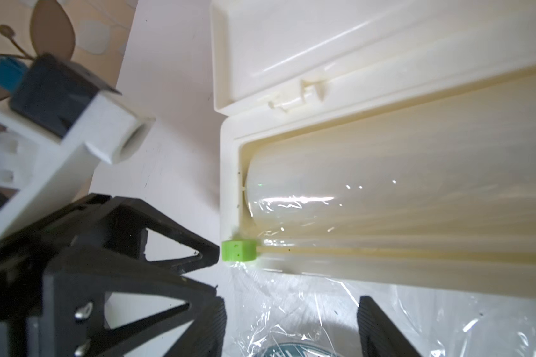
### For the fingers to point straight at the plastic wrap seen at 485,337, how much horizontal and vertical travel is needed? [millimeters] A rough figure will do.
Right 116 millimetres, down 41 millimetres.

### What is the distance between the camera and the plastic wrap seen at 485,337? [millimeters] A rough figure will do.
125 millimetres.

